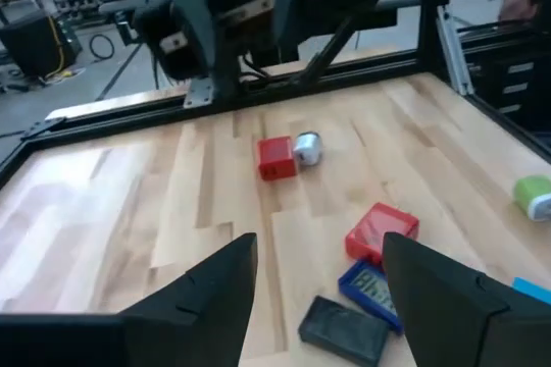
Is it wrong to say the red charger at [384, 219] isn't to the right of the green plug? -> no
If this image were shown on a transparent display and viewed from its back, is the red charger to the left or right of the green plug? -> right
